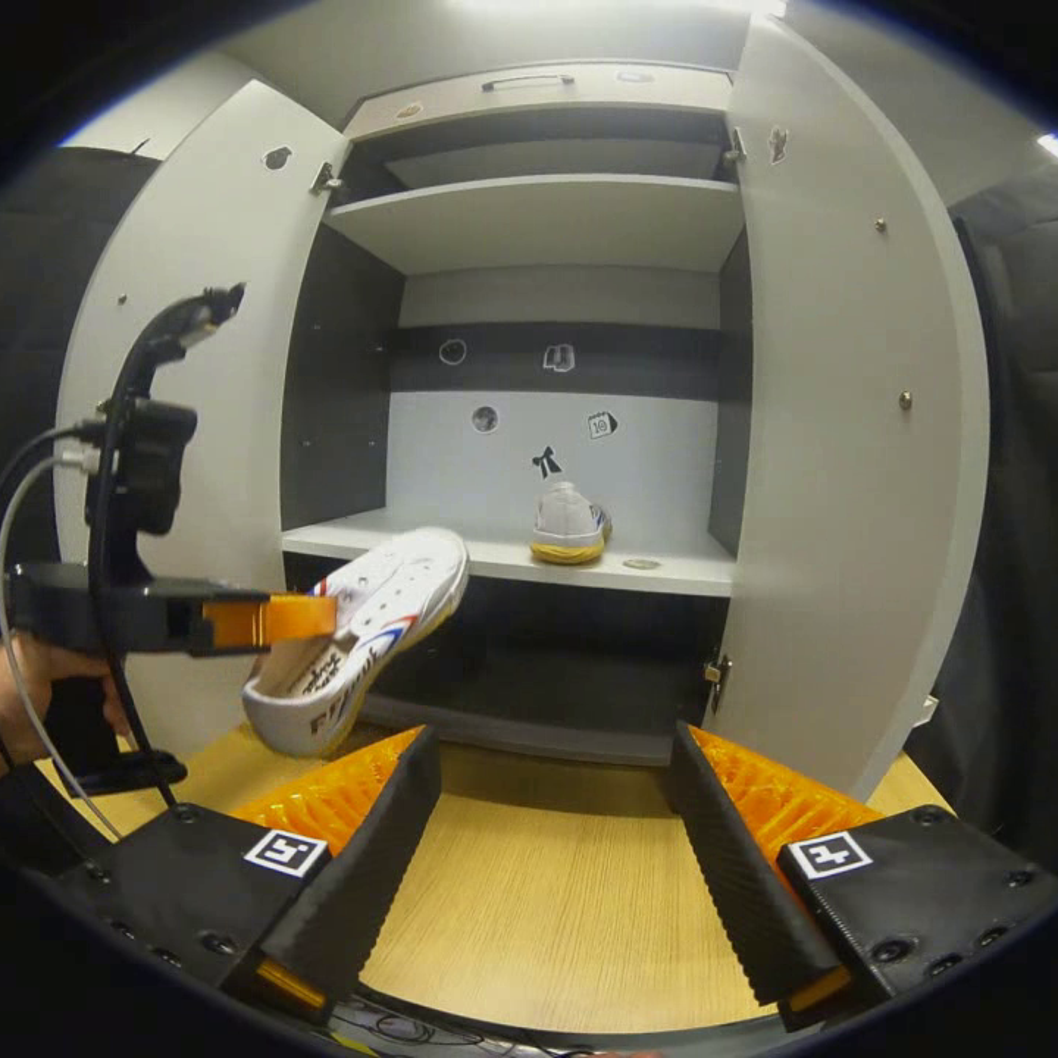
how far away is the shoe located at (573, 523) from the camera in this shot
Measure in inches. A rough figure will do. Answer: Looks like 16 inches.
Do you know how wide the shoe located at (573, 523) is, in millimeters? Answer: Around 69 millimeters across.
